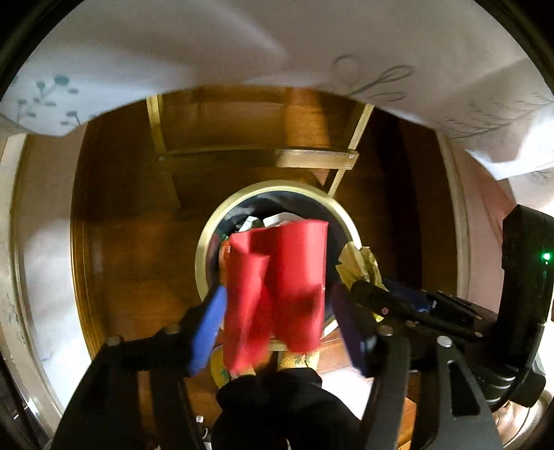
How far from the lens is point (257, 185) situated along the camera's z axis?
274 mm

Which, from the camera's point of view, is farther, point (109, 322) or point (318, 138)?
point (318, 138)

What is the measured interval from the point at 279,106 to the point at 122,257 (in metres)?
0.604

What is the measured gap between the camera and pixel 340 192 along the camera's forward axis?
570 mm

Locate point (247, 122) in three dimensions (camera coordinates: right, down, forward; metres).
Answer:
(-0.081, -0.313, 0.535)

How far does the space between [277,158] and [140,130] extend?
0.407 metres

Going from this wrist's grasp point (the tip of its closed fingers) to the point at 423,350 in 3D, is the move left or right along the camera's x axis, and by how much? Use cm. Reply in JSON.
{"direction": "right", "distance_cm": 6.9}

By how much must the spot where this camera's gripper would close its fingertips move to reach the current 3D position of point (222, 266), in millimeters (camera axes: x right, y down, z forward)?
(-93, 22, 233)

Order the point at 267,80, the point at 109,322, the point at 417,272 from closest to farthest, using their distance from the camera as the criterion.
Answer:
1. the point at 267,80
2. the point at 109,322
3. the point at 417,272

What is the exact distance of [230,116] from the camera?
0.525 meters

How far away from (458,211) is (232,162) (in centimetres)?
48.8

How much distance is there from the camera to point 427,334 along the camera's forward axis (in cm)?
8.3

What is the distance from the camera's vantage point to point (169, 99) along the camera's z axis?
483 mm

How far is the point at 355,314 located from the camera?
92 millimetres

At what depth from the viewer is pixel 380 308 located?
4.97 inches

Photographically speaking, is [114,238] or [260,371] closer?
[114,238]

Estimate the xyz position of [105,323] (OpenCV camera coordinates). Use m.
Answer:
(-0.454, 0.237, 0.397)

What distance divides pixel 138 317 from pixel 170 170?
37.0 cm

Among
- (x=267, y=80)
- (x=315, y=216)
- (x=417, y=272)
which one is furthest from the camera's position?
(x=417, y=272)

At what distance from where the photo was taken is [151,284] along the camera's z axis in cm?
44.1

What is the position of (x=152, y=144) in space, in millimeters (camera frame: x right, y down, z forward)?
(-321, -234, 455)

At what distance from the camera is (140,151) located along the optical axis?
44.5 cm

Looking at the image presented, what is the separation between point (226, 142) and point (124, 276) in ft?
1.420

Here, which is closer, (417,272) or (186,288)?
(186,288)

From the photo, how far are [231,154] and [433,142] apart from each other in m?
0.482

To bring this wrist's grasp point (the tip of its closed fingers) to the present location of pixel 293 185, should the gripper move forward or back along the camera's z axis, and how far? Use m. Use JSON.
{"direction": "forward", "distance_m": 0.158}

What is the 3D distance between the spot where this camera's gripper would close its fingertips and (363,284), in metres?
0.067
